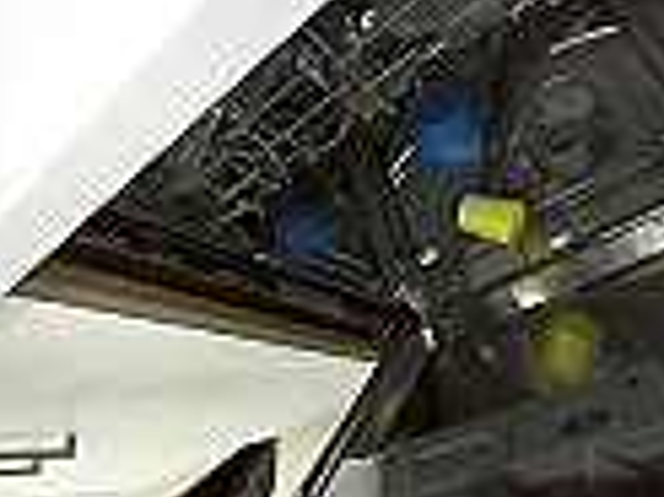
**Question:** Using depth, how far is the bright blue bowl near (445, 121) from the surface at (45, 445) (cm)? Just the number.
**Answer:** 87.2

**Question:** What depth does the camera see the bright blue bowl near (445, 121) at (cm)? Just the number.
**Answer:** 87.2

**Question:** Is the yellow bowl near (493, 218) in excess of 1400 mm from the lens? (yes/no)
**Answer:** no

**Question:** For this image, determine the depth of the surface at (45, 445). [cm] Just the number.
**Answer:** 82.2

